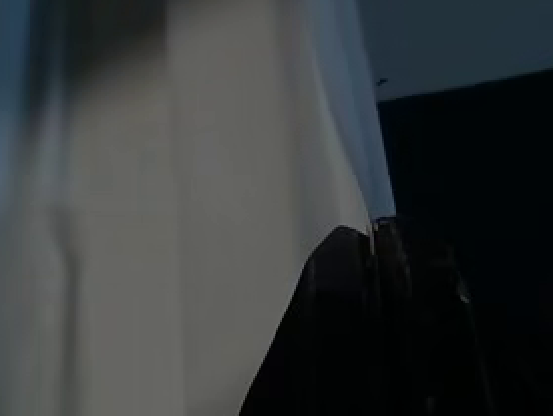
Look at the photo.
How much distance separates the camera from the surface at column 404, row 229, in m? 0.095 m
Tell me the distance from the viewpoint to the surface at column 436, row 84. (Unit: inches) 26.2 in
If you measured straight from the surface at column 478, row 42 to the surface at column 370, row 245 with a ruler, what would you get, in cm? 60.6 cm
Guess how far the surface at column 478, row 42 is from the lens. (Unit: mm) 666 mm
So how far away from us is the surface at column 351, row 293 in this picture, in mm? 87 mm
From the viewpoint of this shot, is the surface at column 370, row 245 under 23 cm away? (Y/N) Y
